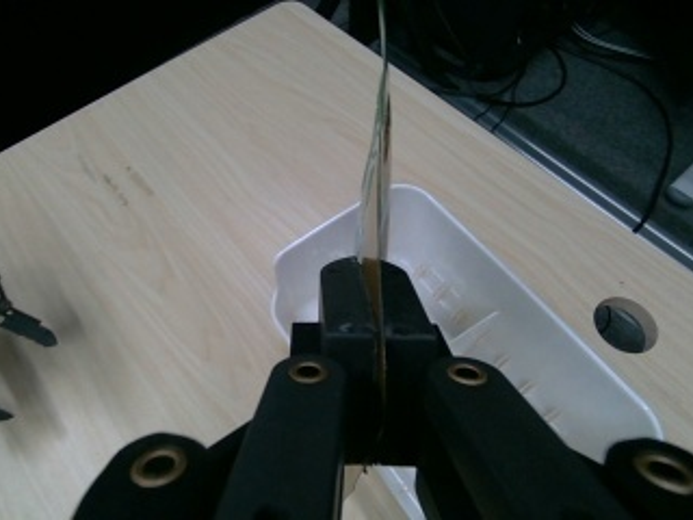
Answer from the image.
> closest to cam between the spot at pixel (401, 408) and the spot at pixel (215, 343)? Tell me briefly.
The spot at pixel (401, 408) is closer to the camera.
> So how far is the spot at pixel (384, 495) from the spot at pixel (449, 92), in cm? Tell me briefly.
roughly 135.7 cm
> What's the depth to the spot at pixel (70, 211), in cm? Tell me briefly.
Looks like 45.0 cm.
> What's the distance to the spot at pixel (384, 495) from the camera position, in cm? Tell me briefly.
About 33.7 cm.
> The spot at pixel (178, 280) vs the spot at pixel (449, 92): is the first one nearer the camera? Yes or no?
Yes.
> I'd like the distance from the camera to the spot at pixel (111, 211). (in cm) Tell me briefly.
The depth is 45.1 cm.
